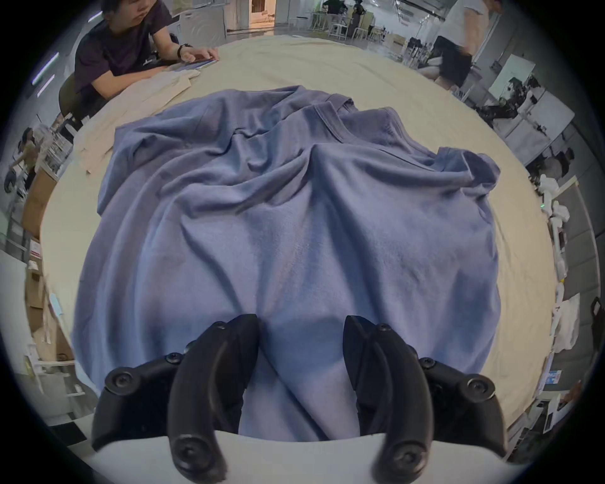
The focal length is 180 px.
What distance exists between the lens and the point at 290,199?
0.163 metres

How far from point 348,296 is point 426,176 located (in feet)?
0.565

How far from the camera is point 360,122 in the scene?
0.174 meters

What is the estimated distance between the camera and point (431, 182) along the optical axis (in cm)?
17.7

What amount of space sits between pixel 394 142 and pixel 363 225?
120 millimetres

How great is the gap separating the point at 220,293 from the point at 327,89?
1.027ft

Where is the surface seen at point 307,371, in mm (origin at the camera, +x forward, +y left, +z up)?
(117, -4, -102)

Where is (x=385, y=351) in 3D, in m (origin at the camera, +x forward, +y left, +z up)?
(0.072, -0.041, -0.054)

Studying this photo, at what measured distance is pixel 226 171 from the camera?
6.26 inches

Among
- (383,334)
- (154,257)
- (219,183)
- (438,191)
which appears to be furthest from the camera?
(438,191)

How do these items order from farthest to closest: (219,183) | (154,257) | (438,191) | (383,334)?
(438,191), (219,183), (154,257), (383,334)

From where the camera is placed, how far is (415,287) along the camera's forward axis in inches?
5.79

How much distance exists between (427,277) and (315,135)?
201 millimetres

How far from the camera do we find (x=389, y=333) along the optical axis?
0.086 metres

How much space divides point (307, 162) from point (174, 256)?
0.519ft

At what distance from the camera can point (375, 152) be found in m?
0.180

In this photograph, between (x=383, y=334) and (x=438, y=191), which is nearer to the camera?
(x=383, y=334)

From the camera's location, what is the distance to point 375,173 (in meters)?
0.178

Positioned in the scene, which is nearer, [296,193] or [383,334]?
[383,334]

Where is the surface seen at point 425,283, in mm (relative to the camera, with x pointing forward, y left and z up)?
(149, -122, -41)

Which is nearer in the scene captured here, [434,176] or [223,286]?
[223,286]

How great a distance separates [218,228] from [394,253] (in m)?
0.160

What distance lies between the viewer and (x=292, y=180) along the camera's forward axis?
16.7 cm
